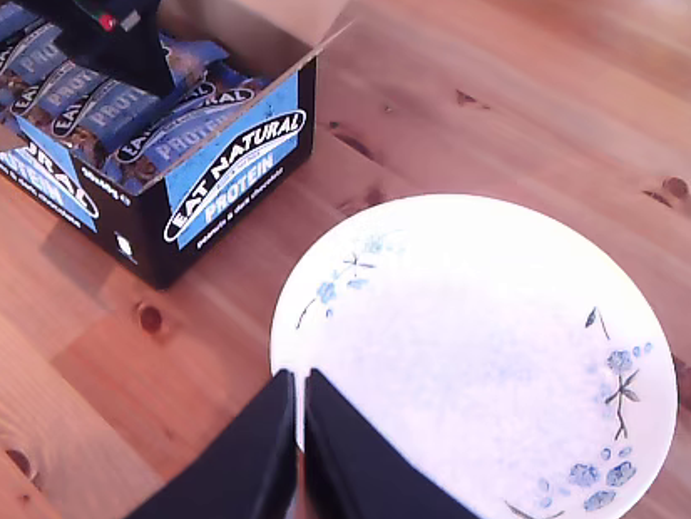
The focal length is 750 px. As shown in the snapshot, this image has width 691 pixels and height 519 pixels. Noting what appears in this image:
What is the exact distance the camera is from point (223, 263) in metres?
0.444

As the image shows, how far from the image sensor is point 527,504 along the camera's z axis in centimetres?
36.2

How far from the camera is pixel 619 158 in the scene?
509mm

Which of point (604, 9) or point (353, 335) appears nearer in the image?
point (353, 335)

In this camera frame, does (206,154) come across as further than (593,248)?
No

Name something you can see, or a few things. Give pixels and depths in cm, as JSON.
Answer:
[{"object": "plate", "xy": [479, 349], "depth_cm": 41.2}]

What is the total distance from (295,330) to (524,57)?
298mm

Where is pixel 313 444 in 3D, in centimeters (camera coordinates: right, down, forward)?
(-0.5, 2.6, 10.9)

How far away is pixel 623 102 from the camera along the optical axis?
539mm

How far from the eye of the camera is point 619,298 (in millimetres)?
407

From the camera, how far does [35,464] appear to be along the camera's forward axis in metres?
0.370

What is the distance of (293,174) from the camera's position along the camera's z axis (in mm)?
487

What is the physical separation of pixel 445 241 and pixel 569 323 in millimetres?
79

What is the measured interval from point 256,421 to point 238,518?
2.5 cm

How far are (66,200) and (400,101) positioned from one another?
240 millimetres

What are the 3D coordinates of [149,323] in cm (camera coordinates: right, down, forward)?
(-11.0, 3.6, 41.9)

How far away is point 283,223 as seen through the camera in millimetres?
464

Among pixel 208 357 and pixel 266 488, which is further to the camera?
pixel 208 357
